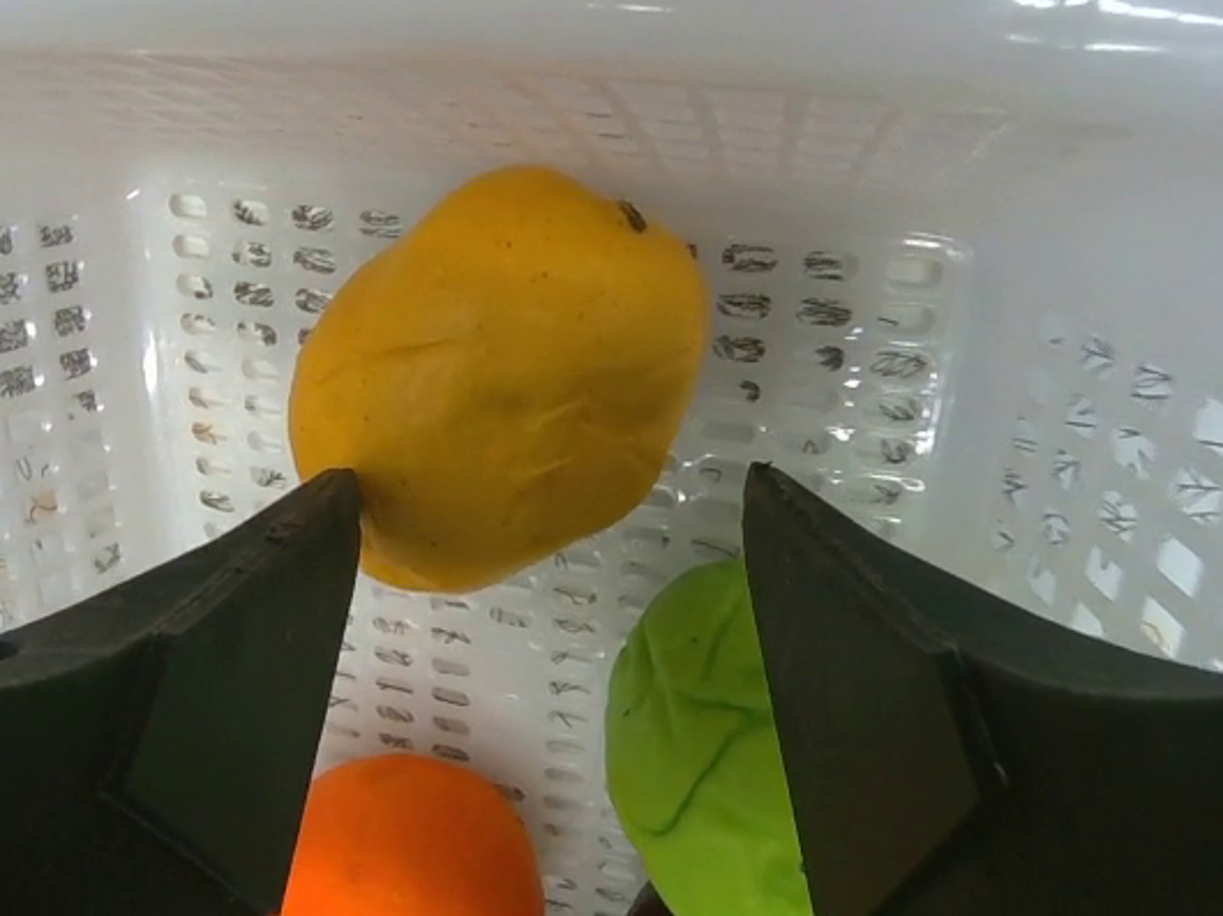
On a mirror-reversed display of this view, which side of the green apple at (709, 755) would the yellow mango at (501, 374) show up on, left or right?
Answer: right
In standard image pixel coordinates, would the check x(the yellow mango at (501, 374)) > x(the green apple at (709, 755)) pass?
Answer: no
